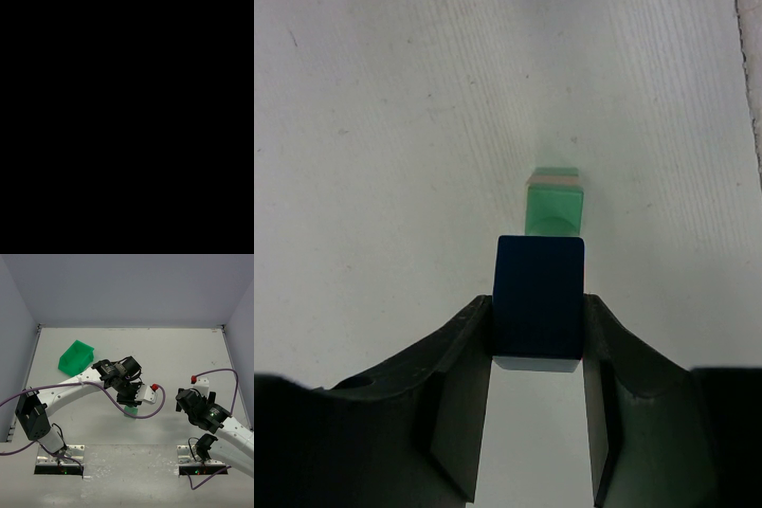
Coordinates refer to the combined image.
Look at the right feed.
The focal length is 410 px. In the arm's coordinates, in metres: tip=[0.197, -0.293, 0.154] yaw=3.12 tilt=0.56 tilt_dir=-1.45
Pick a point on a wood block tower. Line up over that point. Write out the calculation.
Wood block tower: at (554, 207)
Going straight down, the gripper lands at: (533, 325)
Error right in the image ≈ 0.001 m
Error up in the image ≈ 0.029 m
Image right, in the arm's axes = (cos(yaw), sin(yaw)) = (cos(3.12), sin(3.12)) = (-1.000, 0.022)
Image up, in the arm's axes = (-sin(yaw), cos(yaw)) = (-0.022, -1.000)
Move = error right × image right + error up × image up = 0.001 × (-1.000, 0.022) + 0.029 × (-0.022, -1.000) = (-0.002, -0.029) m
Target = tip + move = (0.197, -0.293) + (-0.002, -0.029) = (0.195, -0.322) m
Distance to move = √((-0.002)² + (-0.029)²) = 0.029 m
Lined up to begin with (within 0.02 m)? 0.029 ≥ 0.02, so no
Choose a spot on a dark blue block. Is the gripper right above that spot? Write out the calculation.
Dark blue block: at (540, 291)
Going straight down, the gripper lands at: (533, 325)
Error right in the image ≈ 0.004 m
Error up in the image ≈ 0.014 m
Image right, in the arm's axes = (cos(yaw), sin(yaw)) = (cos(3.12), sin(3.12)) = (-1.000, 0.022)
Image up, in the arm's axes = (-sin(yaw), cos(yaw)) = (-0.022, -1.000)
Move = error right × image right + error up × image up = 0.004 × (-1.000, 0.022) + 0.014 × (-0.022, -1.000) = (-0.004, -0.014) m
Target = tip + move = (0.197, -0.293) + (-0.004, -0.014) = (0.193, -0.307) m
Distance to move = √((-0.004)² + (-0.014)²) = 0.015 m
Lined up (within 0.02 m)? 0.015 < 0.02, so yes
